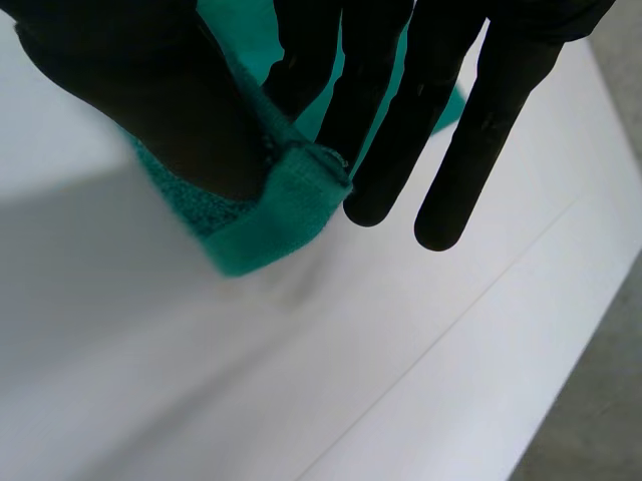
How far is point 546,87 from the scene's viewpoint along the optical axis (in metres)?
0.480

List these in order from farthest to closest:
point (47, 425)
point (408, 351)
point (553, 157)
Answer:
point (553, 157)
point (408, 351)
point (47, 425)

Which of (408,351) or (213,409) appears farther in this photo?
(408,351)

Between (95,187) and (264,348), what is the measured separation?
110 millimetres

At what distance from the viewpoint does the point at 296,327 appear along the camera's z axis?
21.9 centimetres

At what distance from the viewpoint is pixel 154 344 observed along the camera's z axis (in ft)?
0.569

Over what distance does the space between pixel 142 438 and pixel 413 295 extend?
0.613 ft

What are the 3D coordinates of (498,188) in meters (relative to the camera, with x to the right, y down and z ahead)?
(0.171, -0.046, 0.373)

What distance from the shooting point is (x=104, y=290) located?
164 mm

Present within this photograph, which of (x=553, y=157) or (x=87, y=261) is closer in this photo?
(x=87, y=261)

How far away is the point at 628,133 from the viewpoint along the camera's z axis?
589mm

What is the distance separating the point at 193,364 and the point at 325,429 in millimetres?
88

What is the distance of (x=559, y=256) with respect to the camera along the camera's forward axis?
1.373ft

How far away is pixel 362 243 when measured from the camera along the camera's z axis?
0.259 metres

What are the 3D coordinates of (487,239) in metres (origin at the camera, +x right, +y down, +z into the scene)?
(0.148, 0.002, 0.345)

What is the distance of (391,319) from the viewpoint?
0.862 feet

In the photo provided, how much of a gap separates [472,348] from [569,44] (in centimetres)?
49.4

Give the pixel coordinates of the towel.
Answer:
(272, 210)
